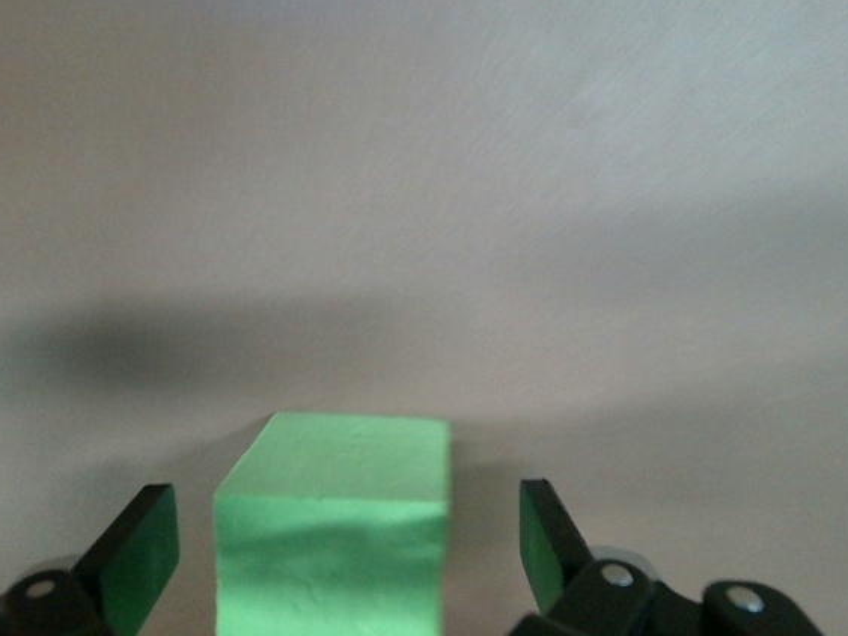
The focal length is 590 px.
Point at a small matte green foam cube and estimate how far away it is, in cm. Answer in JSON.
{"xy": [333, 507], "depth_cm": 14.6}
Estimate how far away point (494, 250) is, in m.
0.196
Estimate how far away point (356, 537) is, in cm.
14.6
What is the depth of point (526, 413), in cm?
20.2
